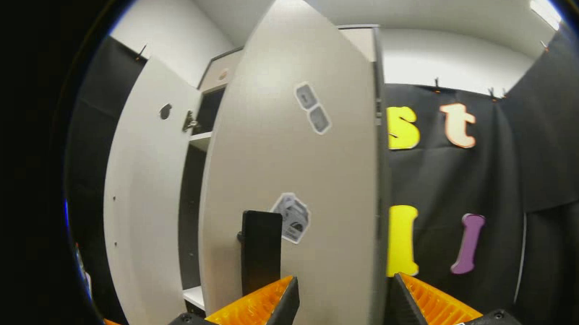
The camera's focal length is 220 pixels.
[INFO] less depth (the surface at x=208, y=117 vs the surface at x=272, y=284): the surface at x=272, y=284
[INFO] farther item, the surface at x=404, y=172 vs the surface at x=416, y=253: the surface at x=404, y=172
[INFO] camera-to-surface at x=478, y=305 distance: 41.0 centimetres
